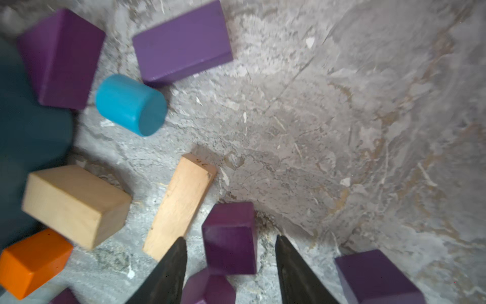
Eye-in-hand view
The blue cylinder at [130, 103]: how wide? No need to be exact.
Roughly 0.03 m.
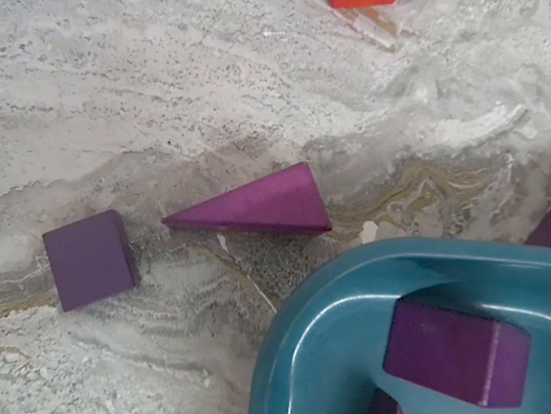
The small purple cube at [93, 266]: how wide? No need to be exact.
Roughly 0.03 m.
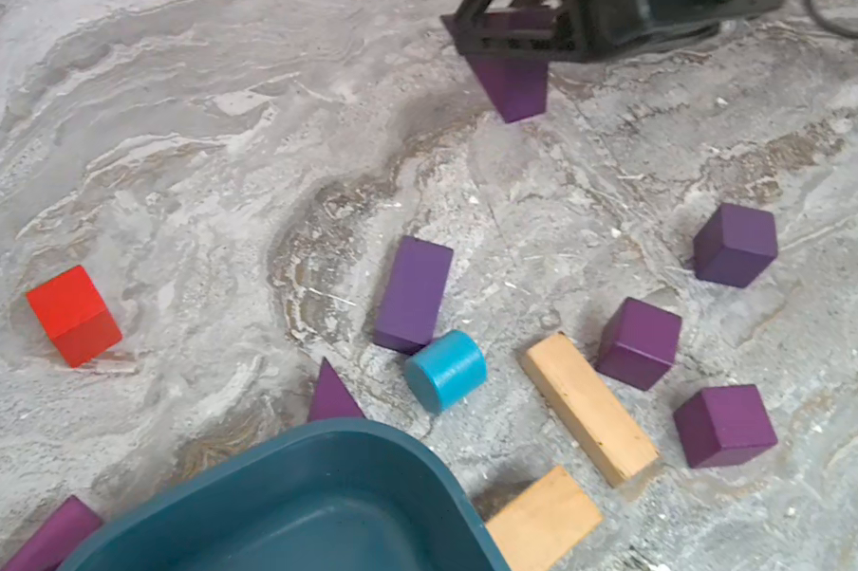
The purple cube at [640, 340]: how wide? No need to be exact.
Roughly 0.03 m.
